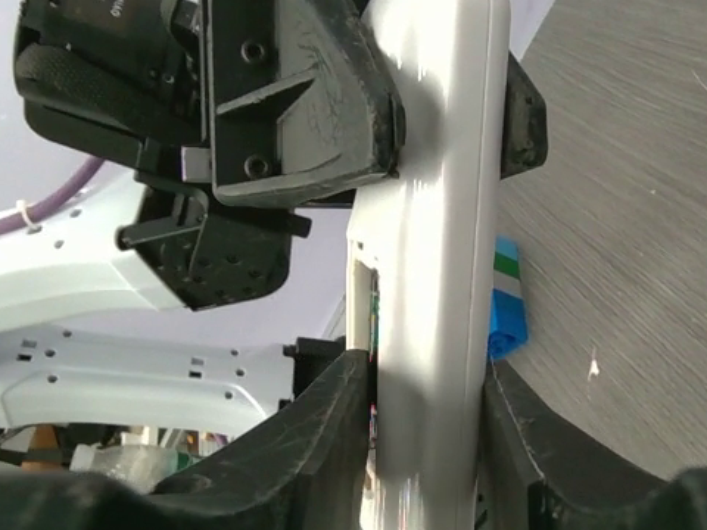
closer one (point column 631, row 333, point column 426, row 220) - Point column 426, row 220.
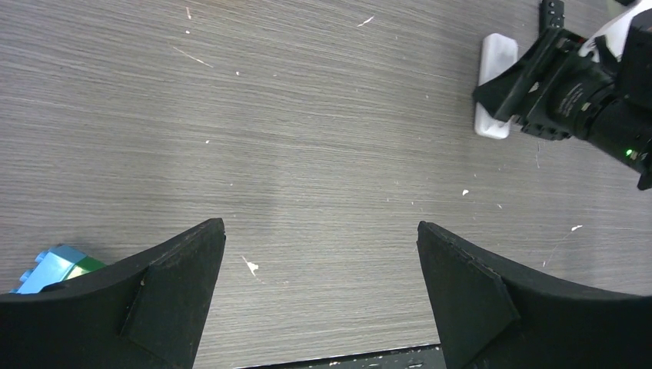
closer one (point column 215, row 305, point column 517, row 336) - Point column 517, row 336.
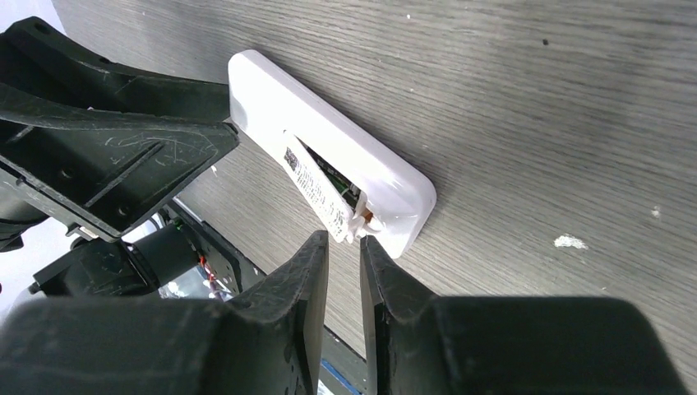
closer one (point column 581, row 253, point column 82, row 150) - Point column 581, row 253.
